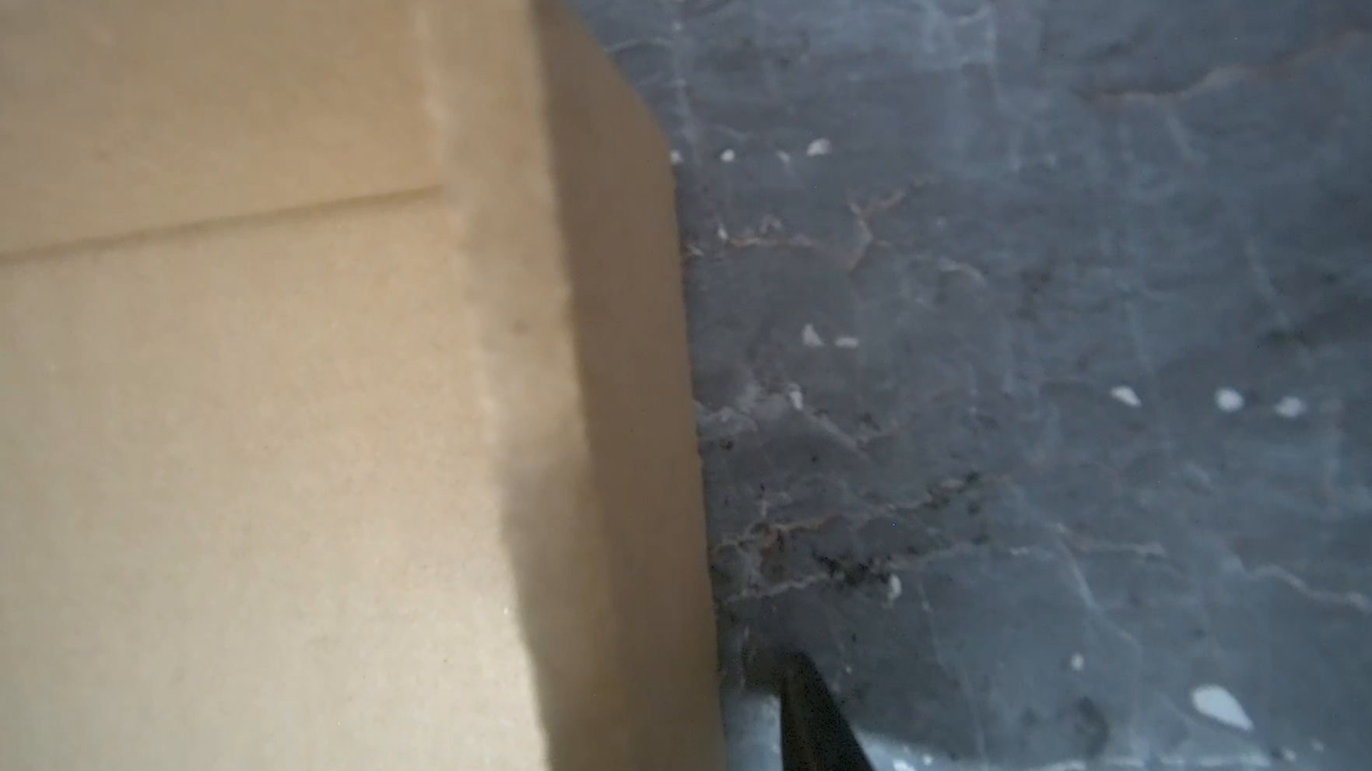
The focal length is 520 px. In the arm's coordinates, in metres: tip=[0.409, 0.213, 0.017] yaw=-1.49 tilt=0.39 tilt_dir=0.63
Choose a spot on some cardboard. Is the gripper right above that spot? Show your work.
Cardboard: pixel (355, 593)
Going straight down, the gripper lands at: (712, 658)
Error right in the picture: about -0.076 m
Error up in the picture: about 0.006 m
Picture right, in the arm's axes = (cos(yaw), sin(yaw)) = (cos(-1.49), sin(-1.49)) = (0.081, -0.997)
Picture up, in the arm's axes = (-sin(yaw), cos(yaw)) = (0.997, 0.081)
Move = error right * picture right + error up * picture up = -0.076 * (0.081, -0.997) + 0.006 * (0.997, 0.081) = (0.000, 0.076) m
Goal = tip + move = (0.409, 0.213) + (0.000, 0.076) = (0.409, 0.289) m
Distance to move = sqrt(0.000^2 + 0.076^2) = 0.076 m
Lined up (within 0.02 m)? 0.076 >= 0.02, so no
